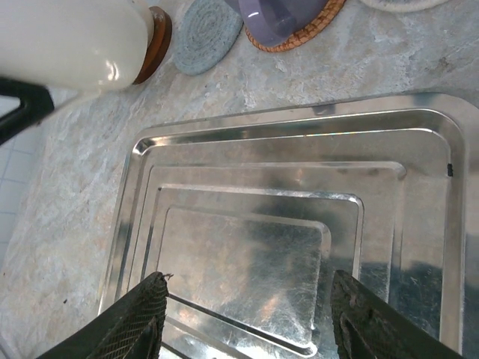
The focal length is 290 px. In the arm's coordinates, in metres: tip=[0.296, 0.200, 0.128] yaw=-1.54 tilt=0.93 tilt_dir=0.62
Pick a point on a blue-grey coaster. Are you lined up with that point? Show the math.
Blue-grey coaster: pixel (212, 25)
Spot straight below the gripper: (359, 274)
Offset right in the picture ≈ -0.125 m
Offset up in the picture ≈ 0.258 m
Picture right, in the arm's axes = (cos(yaw), sin(yaw)) = (cos(-1.54), sin(-1.54)) = (0.031, -1.000)
Picture up, in the arm's axes = (-sin(yaw), cos(yaw)) = (1.000, 0.031)
Move = offset right * picture right + offset up * picture up = -0.125 * (0.031, -1.000) + 0.258 * (1.000, 0.031) = (0.254, 0.133) m
Goal = tip + move = (0.296, 0.200) + (0.254, 0.133) = (0.550, 0.333) m
Length of the move = sqrt(0.254^2 + 0.133^2) = 0.287 m
Lined up (within 0.02 m)? 0.287 >= 0.02, so no
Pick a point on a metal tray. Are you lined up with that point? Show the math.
Metal tray: pixel (248, 206)
Spot straight below the gripper: (359, 274)
Offset right in the picture ≈ -0.085 m
Offset up in the picture ≈ 0.055 m
Picture right, in the arm's axes = (cos(yaw), sin(yaw)) = (cos(-1.54), sin(-1.54)) = (0.031, -1.000)
Picture up, in the arm's axes = (-sin(yaw), cos(yaw)) = (1.000, 0.031)
Move = offset right * picture right + offset up * picture up = -0.085 * (0.031, -1.000) + 0.055 * (1.000, 0.031) = (0.052, 0.087) m
Goal = tip + move = (0.296, 0.200) + (0.052, 0.087) = (0.348, 0.287) m
Length of the move = sqrt(0.052^2 + 0.087^2) = 0.101 m
Lined up (within 0.02 m)? 0.101 >= 0.02, so no
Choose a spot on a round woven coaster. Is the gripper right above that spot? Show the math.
Round woven coaster: pixel (301, 37)
Spot straight below the gripper: (359, 274)
Offset right in the picture ≈ -0.024 m
Offset up in the picture ≈ 0.191 m
Picture right, in the arm's axes = (cos(yaw), sin(yaw)) = (cos(-1.54), sin(-1.54)) = (0.031, -1.000)
Picture up, in the arm's axes = (-sin(yaw), cos(yaw)) = (1.000, 0.031)
Move = offset right * picture right + offset up * picture up = -0.024 * (0.031, -1.000) + 0.191 * (1.000, 0.031) = (0.190, 0.030) m
Goal = tip + move = (0.296, 0.200) + (0.190, 0.030) = (0.486, 0.230) m
Length of the move = sqrt(0.190^2 + 0.030^2) = 0.192 m
Lined up (within 0.02 m)? 0.192 >= 0.02, so no
